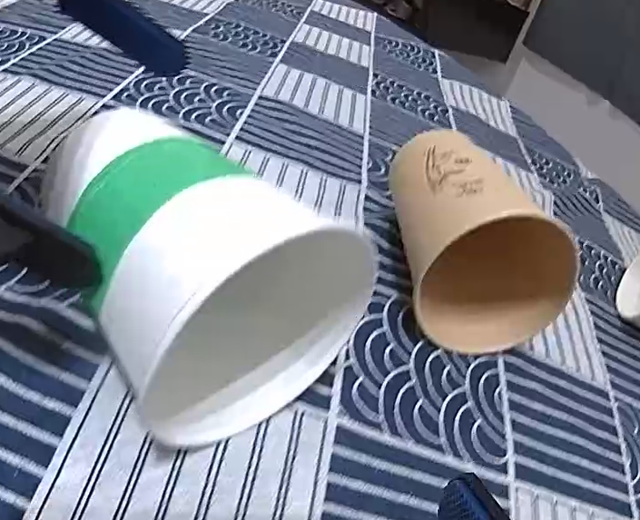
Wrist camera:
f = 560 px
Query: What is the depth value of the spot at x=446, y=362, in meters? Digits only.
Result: 0.22
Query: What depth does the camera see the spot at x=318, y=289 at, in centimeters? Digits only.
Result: 15
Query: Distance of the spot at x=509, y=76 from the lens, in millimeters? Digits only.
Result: 1138
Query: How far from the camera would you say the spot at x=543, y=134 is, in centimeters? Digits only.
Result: 52
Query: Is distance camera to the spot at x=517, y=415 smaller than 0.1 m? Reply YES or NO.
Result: NO
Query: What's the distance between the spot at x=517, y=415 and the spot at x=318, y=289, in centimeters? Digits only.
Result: 11
